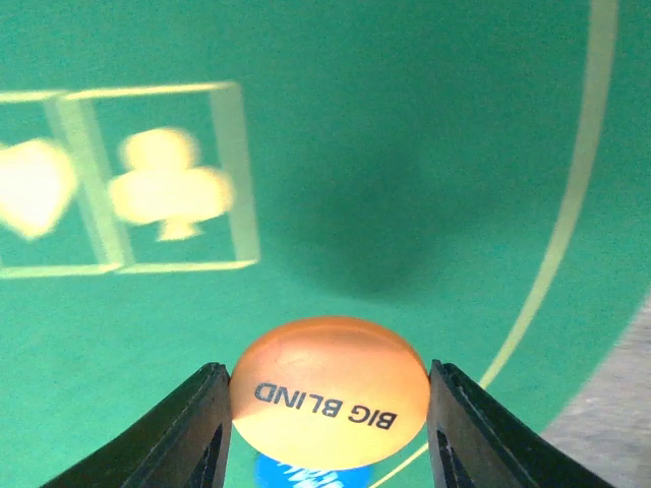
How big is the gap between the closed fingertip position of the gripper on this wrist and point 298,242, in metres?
0.047

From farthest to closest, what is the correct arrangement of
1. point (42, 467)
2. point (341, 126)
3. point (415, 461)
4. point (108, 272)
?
point (42, 467), point (108, 272), point (341, 126), point (415, 461)

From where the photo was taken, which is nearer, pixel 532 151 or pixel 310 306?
pixel 532 151

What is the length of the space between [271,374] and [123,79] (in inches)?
3.41

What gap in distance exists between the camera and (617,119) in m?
0.109

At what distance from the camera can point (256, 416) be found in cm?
9.0

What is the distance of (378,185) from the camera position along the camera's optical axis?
0.386 feet

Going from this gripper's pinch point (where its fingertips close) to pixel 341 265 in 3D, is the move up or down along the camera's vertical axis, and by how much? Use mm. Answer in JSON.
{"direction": "up", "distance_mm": 27}

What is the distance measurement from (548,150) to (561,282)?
0.046 meters

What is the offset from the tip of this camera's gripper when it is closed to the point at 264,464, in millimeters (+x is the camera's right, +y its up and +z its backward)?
(-26, -58, -71)

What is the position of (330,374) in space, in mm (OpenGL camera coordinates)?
(1, -29, -88)

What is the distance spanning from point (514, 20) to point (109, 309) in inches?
5.98

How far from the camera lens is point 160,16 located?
0.327 ft

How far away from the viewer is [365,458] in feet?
0.310

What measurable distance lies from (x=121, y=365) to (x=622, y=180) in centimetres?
18.0

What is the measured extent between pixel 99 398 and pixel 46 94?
0.114 metres

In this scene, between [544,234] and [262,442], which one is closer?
[262,442]

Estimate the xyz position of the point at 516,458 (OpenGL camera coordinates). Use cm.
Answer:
(2.7, -3.0, -5.4)

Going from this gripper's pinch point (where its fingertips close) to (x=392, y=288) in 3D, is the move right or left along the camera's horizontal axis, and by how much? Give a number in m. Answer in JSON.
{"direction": "right", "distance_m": 0.021}

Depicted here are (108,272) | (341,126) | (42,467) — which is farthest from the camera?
(42,467)

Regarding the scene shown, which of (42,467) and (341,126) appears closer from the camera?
(341,126)

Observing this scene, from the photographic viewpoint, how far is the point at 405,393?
83 mm

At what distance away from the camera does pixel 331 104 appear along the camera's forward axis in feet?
0.355

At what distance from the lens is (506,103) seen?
0.107 metres

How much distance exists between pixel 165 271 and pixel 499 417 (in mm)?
107

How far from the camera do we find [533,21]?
0.325ft

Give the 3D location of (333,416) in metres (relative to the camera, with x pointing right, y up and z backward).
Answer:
(0.002, -0.039, -0.090)
